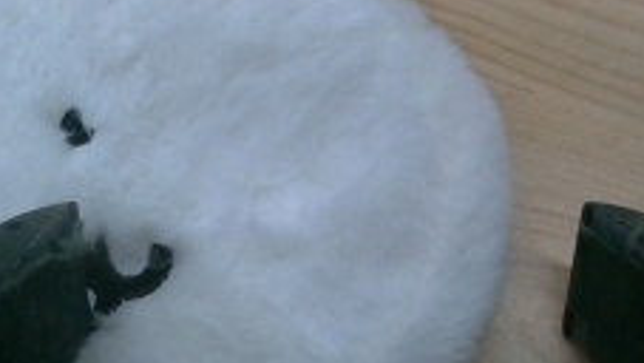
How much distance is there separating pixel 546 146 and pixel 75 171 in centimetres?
8.5

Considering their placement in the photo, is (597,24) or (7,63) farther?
(597,24)

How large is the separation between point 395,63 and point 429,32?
0.42 inches

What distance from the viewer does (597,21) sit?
0.431 feet

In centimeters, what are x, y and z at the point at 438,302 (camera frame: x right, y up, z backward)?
(1.7, -1.8, -9.2)

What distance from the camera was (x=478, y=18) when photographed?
0.137m

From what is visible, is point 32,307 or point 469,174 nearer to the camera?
point 32,307

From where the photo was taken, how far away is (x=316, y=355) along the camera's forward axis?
3.49 inches

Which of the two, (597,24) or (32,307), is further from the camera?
(597,24)

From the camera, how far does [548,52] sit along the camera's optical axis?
0.425 ft

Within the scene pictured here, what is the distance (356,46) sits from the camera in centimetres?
10.4

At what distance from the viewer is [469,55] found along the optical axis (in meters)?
0.132

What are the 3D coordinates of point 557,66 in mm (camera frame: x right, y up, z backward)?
(47, 23, -128)

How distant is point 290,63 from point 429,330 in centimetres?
4.8

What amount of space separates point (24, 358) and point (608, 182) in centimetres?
9.9

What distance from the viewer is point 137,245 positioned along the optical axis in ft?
0.278

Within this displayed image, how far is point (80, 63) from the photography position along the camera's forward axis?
0.103 metres
